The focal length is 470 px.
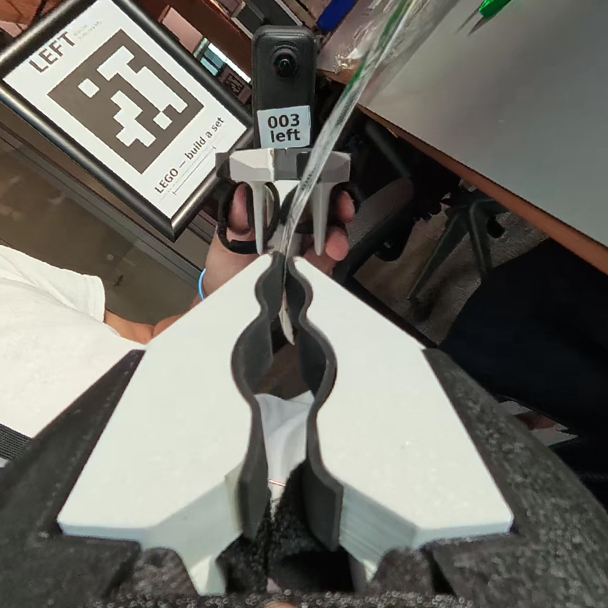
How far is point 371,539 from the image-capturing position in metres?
0.068

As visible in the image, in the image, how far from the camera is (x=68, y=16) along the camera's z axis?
629 millimetres

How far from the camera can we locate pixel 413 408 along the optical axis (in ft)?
0.271

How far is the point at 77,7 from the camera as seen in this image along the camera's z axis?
2.086 feet

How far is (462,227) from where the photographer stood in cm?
143.6

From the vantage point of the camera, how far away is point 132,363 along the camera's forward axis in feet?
0.300

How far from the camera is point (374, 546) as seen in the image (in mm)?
68

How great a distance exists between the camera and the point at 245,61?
11.759 feet

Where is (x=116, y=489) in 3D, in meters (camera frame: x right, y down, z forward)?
(-0.027, 0.027, 0.068)

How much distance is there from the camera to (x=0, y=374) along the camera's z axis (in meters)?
0.264
